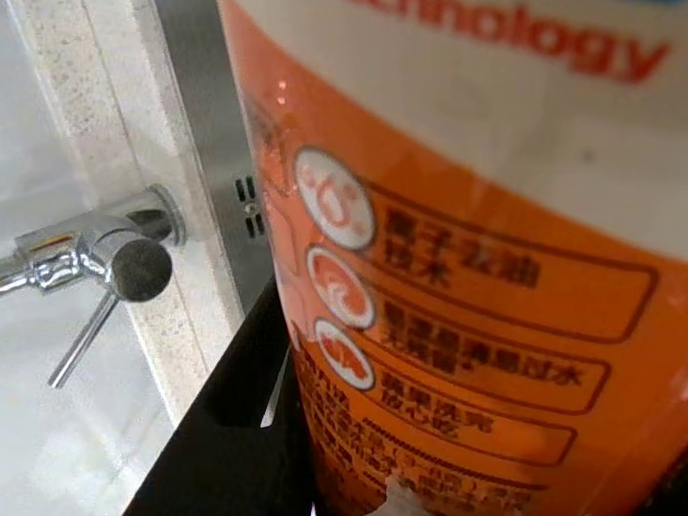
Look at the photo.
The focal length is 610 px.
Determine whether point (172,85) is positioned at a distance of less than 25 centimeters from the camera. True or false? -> false
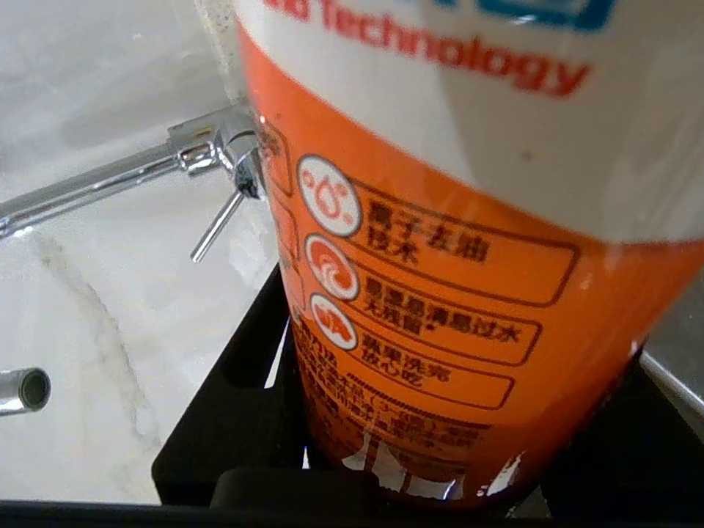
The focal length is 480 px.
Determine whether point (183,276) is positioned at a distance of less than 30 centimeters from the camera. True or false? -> false
